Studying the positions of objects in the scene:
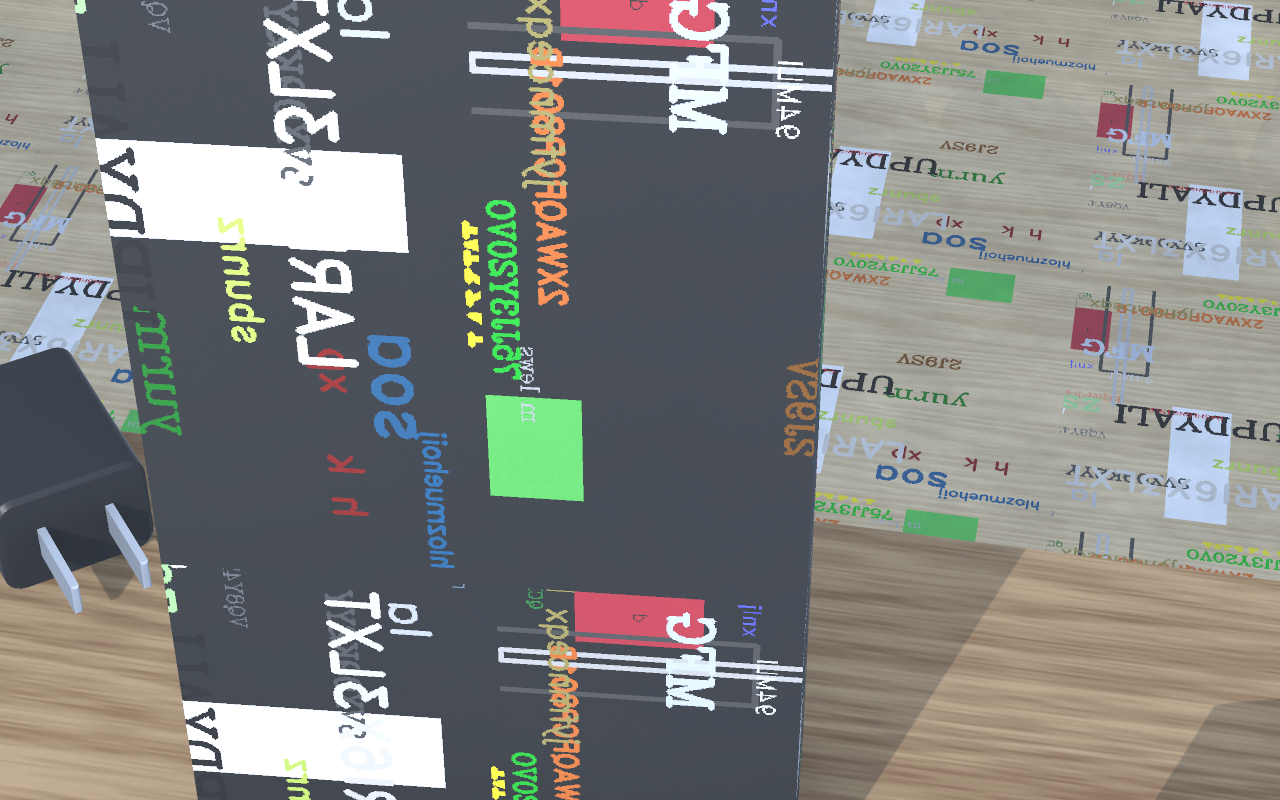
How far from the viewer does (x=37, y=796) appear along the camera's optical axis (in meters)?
0.46

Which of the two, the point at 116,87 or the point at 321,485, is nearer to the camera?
the point at 116,87

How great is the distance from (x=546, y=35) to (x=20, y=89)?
1789mm

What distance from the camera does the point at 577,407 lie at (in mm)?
376

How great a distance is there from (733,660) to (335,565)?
0.06 m

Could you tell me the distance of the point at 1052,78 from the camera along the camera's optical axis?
2.07m

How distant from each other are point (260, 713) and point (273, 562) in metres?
0.03

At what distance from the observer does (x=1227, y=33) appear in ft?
6.94

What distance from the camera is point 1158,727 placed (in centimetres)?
47.0

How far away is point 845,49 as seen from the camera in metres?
2.10

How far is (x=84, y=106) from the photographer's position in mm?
2042

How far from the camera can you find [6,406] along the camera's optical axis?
50.3cm

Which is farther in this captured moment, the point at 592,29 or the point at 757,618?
the point at 757,618

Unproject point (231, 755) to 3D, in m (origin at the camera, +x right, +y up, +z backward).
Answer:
(-0.063, -0.055, -0.427)

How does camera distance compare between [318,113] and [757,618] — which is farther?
[757,618]

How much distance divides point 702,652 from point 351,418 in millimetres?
64

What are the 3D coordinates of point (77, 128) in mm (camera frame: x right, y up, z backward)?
(-410, 198, -2020)
